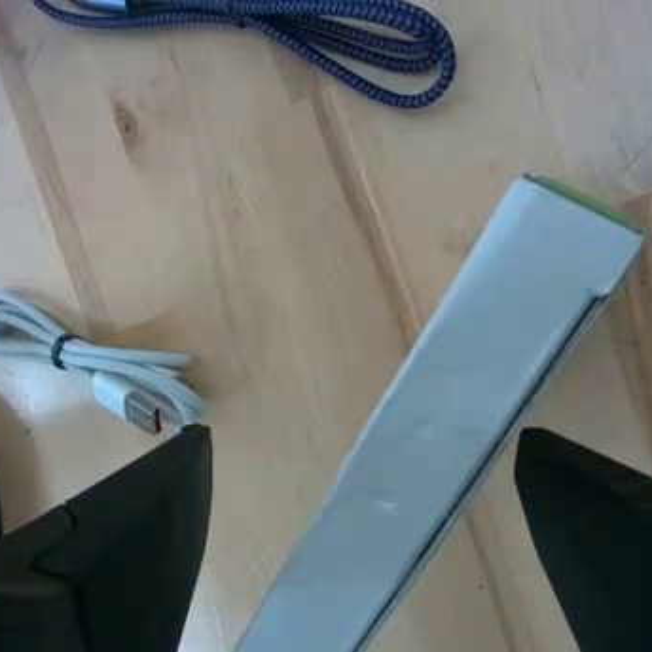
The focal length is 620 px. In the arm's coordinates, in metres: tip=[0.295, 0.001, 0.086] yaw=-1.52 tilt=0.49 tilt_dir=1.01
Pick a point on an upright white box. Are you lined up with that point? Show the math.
Upright white box: pixel (431, 446)
Going straight down, the gripper lands at: (369, 453)
Gap right in the picture: about 0.018 m
Gap up in the picture: about 0.010 m
Picture right, in the arm's axes = (cos(yaw), sin(yaw)) = (cos(-1.52), sin(-1.52)) = (0.051, -0.999)
Picture up, in the arm's axes = (-sin(yaw), cos(yaw)) = (0.999, 0.051)
Move = gap right * picture right + gap up * picture up = 0.018 * (0.051, -0.999) + 0.010 * (0.999, 0.051) = (0.011, -0.017) m
Target = tip + move = (0.295, 0.001) + (0.011, -0.017) = (0.306, -0.016) m
Distance to move = sqrt(0.011^2 + (-0.017)^2) = 0.02025 m
Lined up (within 0.02 m)? 0.02025 >= 0.02, so no
